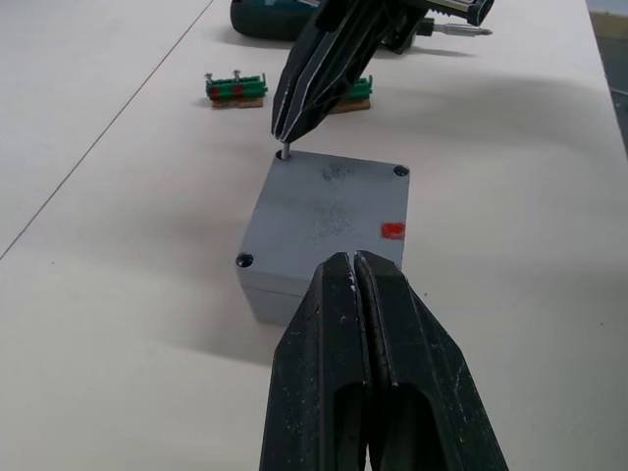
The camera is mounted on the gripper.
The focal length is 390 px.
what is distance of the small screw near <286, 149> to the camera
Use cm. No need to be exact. The small screw near <286, 149> sits about 20 centimetres away.
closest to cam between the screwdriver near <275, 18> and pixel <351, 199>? Pixel <351, 199> sits closer.
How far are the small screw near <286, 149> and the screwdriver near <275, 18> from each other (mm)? It comes to 218 millimetres.
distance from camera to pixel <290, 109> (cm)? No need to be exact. Roughly 18 centimetres.
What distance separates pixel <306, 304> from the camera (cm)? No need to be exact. Around 7 centimetres.
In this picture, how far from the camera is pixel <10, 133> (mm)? Roughly 311 millimetres from the viewpoint.
